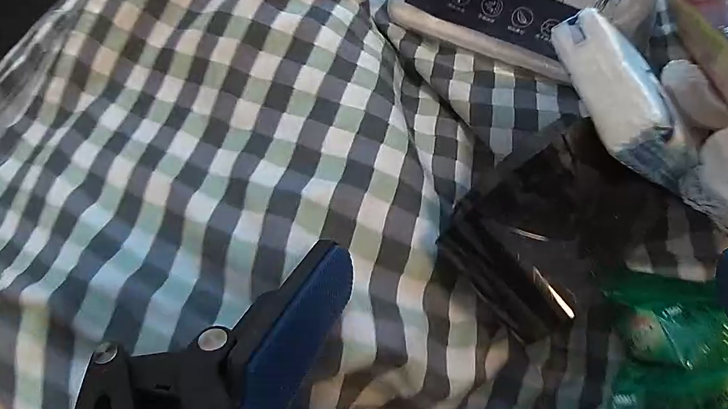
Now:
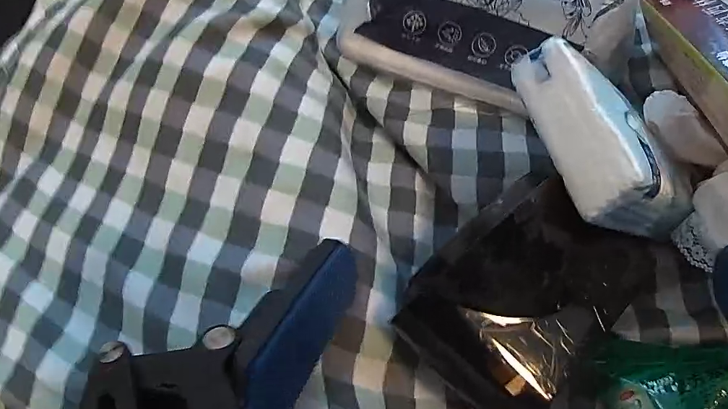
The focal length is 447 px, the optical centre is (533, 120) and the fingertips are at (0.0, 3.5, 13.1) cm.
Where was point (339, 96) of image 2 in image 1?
[390, 55]
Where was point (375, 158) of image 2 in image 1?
[421, 111]
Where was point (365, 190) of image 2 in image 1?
[413, 136]
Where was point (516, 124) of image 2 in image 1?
[549, 87]
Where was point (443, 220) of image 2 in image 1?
[481, 167]
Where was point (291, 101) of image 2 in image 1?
[351, 54]
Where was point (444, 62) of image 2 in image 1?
[486, 31]
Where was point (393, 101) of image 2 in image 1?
[439, 63]
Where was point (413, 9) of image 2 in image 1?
out of view
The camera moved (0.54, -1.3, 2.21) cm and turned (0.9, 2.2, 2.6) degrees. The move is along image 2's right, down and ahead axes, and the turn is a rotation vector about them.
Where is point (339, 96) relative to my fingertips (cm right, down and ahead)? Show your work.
Match in image 1: (390, 55)
Lens distortion: too large to triangulate
Depth: about 16.6 cm
Right of the camera: about -7.7 cm
Down from the camera: about -1.0 cm
From the fingertips = (right, down, depth) - fingertips = (-7.7, -1.0, 16.6) - (0.0, 3.5, 13.1) = (-7.7, -4.5, 3.5) cm
Between the fingers? no
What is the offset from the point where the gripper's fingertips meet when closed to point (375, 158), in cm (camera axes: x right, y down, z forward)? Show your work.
Match in image 1: (421, 111)
Lens distortion: small
Without the rotation = (421, 111) rotated by (-0.9, -2.2, -2.6) degrees = (402, 123)
Parallax in y = 123 - 158 = -35 px
Pixels from centre = 123 - 120 = 3 px
Depth = (focal length * move down - pixels from centre * move ahead) / parallax = (447 * (-1.3) - 3 * 2.21) / (-35) = (-581.1 - 6.63) / (-35) = -587.73 / (-35) = 16.8 cm
Right of the camera: about -6.2 cm
Down from the camera: about 1.5 cm
From the fingertips = (right, down, depth) - fingertips = (-6.2, 1.5, 16.8) - (0.0, 3.5, 13.1) = (-6.2, -2.0, 3.7) cm
Between the fingers? no
